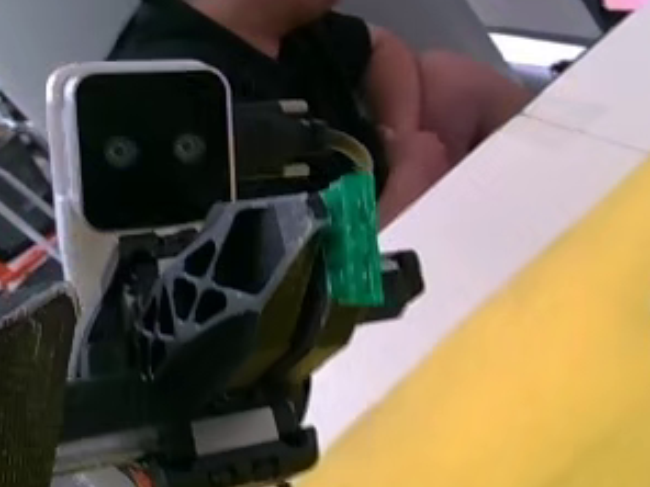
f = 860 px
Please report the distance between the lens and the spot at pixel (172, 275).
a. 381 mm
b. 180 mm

b

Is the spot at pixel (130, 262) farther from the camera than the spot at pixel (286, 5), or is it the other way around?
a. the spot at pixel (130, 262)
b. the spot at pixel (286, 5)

b

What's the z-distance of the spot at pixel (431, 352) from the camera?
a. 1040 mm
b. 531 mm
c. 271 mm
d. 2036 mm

b

